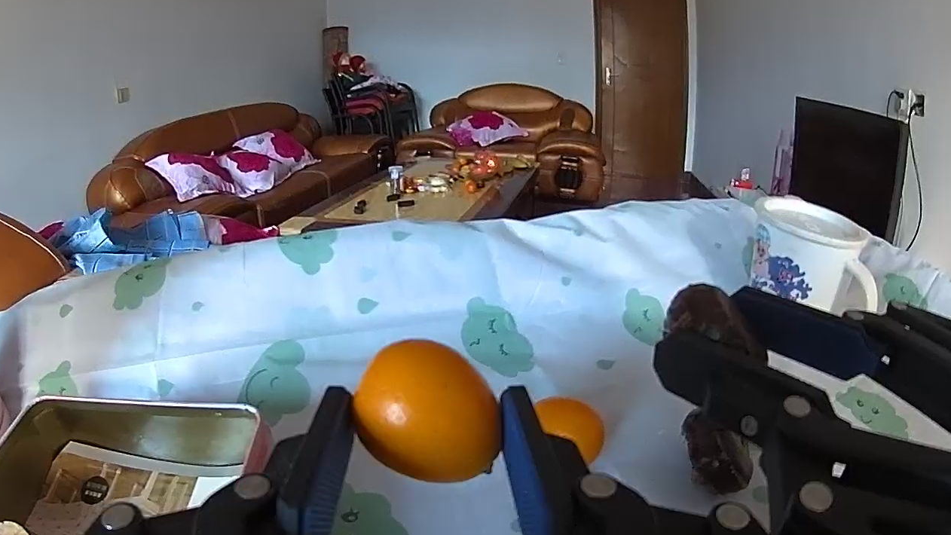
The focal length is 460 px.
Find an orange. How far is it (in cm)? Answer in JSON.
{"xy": [428, 418], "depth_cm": 10.2}
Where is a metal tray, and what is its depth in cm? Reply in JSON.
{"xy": [164, 432], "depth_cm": 19.5}
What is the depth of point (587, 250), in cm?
33.6
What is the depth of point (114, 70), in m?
2.061
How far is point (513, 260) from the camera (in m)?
0.328
